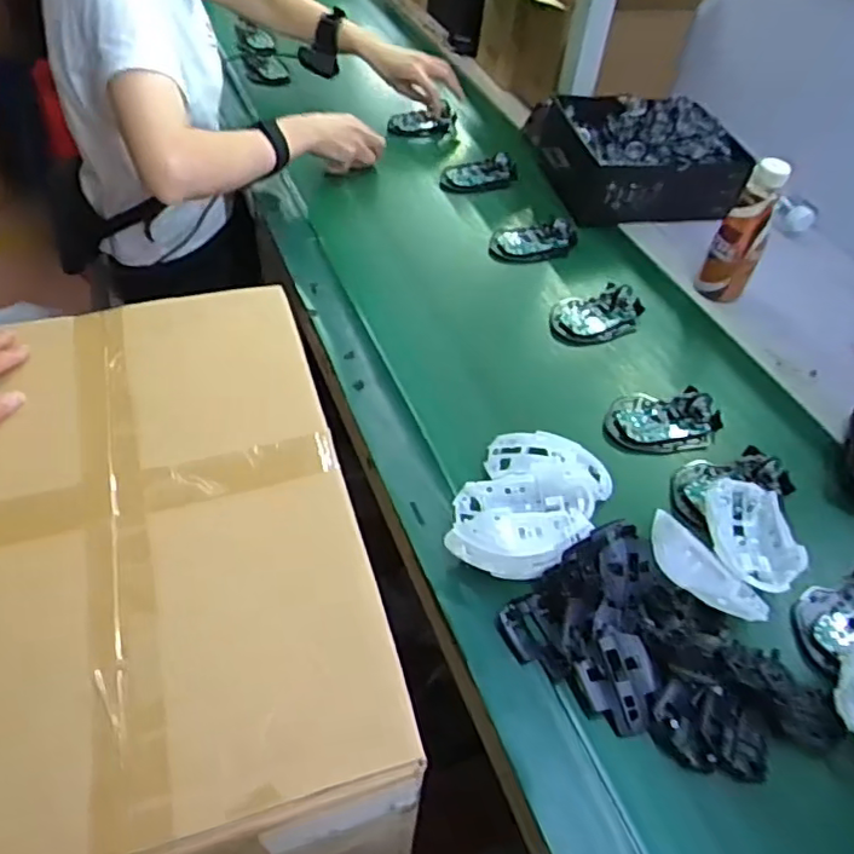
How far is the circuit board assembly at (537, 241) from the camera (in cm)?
90.8
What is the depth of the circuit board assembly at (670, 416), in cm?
70.6
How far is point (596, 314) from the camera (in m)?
0.803
